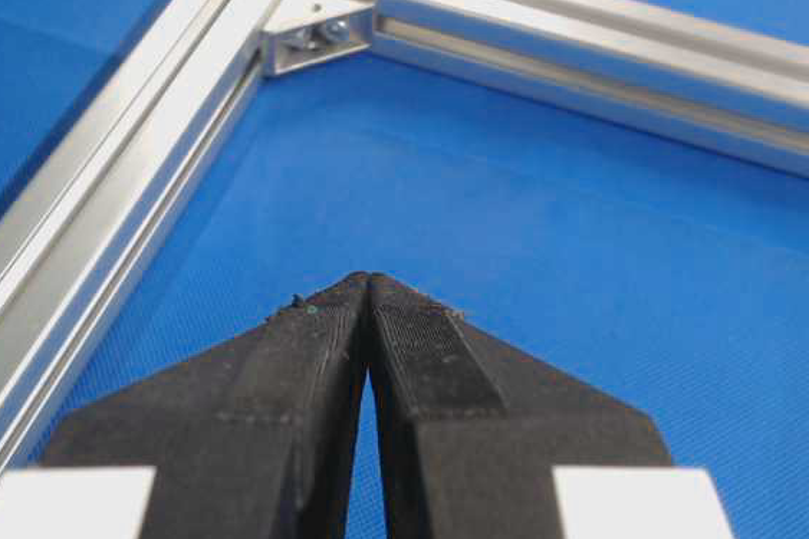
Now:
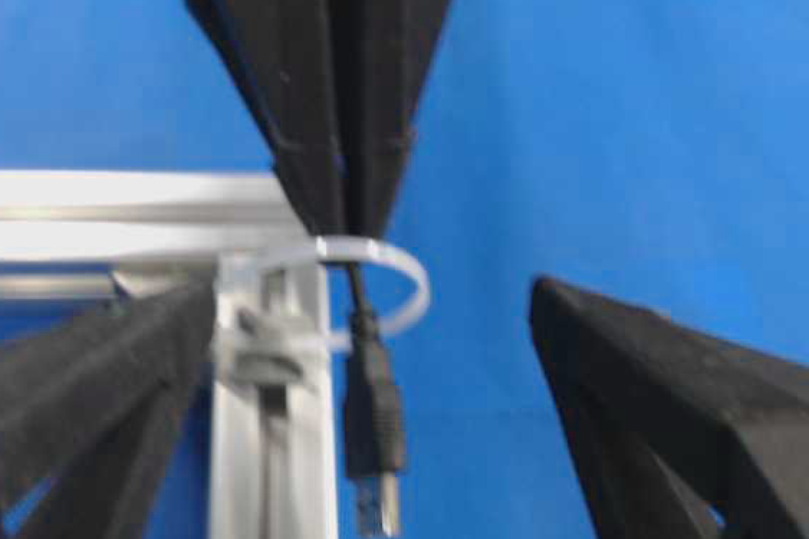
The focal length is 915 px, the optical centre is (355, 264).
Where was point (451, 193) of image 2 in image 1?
out of view
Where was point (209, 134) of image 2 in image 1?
out of view
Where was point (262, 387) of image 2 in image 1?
out of view
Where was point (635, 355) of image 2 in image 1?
on the gripper
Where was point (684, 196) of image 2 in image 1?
out of view
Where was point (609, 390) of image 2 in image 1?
on the gripper
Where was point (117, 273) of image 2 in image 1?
out of view
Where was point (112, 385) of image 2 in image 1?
on the gripper
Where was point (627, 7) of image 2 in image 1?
out of view
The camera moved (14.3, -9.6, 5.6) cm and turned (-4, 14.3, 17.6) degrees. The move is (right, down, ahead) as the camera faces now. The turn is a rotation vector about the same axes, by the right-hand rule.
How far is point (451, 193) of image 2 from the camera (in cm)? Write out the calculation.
Match in image 1: out of view, so can't triangulate
Estimated depth: about 30.8 cm
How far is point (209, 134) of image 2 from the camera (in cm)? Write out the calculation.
Match in image 1: out of view, so can't triangulate
Estimated depth: about 31.3 cm
